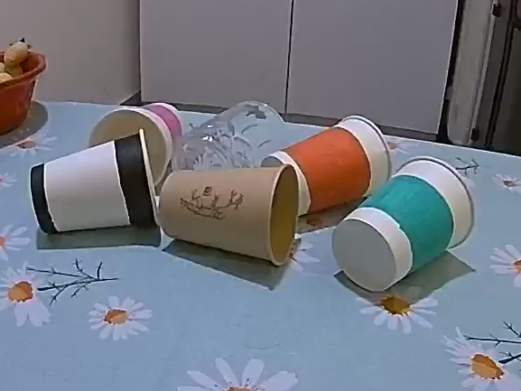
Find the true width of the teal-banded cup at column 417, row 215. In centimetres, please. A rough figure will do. 6 cm wide.
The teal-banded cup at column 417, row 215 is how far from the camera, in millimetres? Roughly 356 mm from the viewpoint.
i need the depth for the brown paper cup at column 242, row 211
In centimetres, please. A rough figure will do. About 36 cm.
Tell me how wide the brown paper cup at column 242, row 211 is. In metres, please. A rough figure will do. Probably around 0.05 m.
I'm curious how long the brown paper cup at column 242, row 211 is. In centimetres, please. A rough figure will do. 10 cm.
